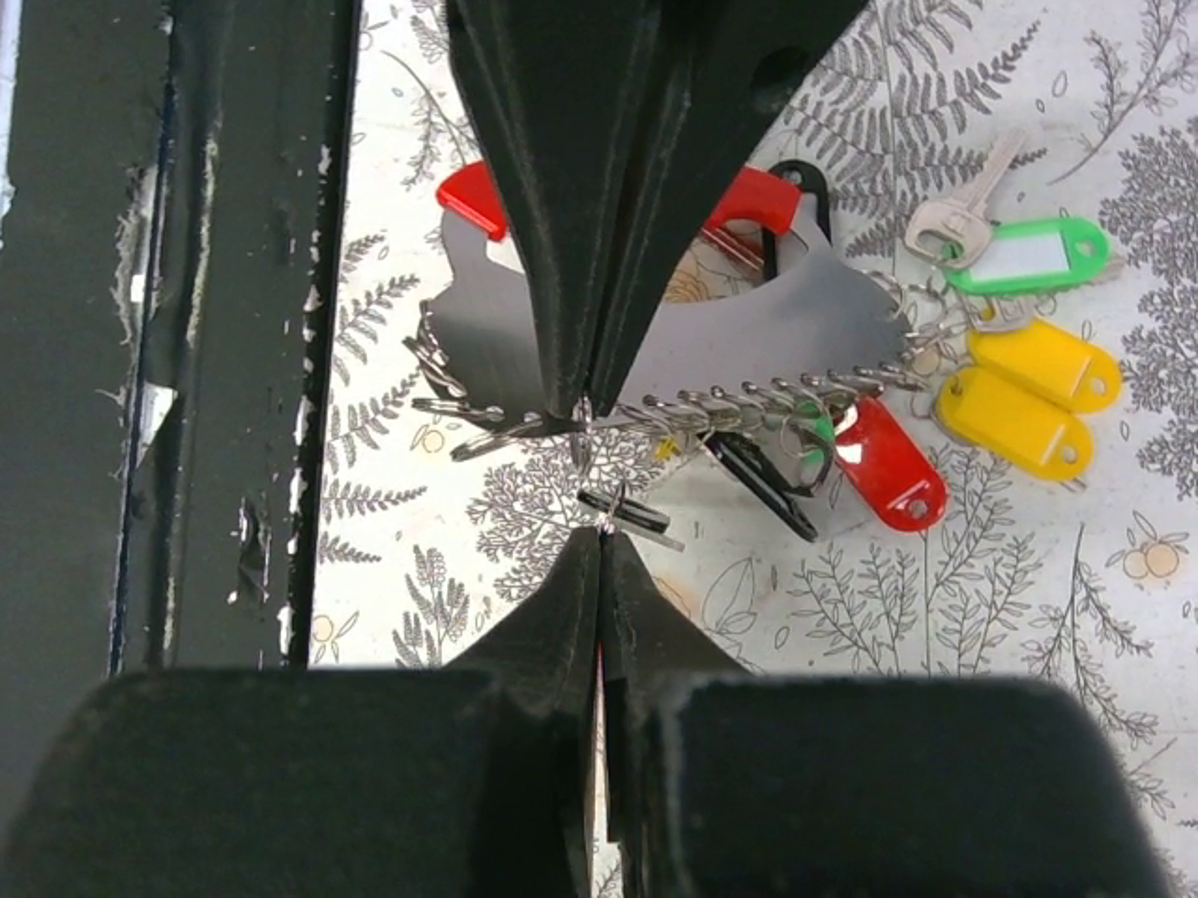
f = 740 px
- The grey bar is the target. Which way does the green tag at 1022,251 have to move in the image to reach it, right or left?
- left
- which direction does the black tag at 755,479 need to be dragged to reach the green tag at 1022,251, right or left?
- right
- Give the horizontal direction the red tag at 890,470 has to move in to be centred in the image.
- left
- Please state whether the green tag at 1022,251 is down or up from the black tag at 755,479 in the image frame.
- up
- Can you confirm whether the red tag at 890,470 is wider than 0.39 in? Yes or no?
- yes
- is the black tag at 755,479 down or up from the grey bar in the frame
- down
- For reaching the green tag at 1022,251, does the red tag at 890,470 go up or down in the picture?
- up
